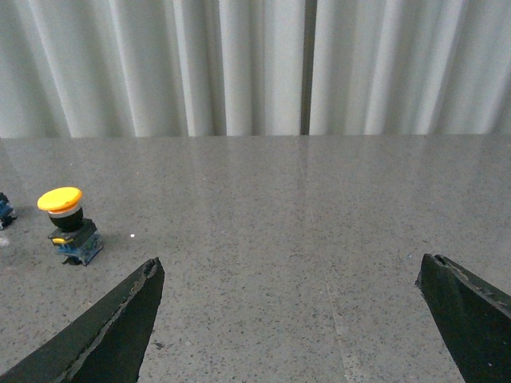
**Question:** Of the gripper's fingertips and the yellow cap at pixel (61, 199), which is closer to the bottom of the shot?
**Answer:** the gripper's fingertips

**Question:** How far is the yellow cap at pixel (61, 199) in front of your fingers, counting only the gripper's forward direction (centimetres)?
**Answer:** approx. 18.3 cm

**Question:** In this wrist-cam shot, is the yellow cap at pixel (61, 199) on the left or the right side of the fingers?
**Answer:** left

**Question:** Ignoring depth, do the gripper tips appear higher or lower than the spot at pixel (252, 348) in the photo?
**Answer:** higher

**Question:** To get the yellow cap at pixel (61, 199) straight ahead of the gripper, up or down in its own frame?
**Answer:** down

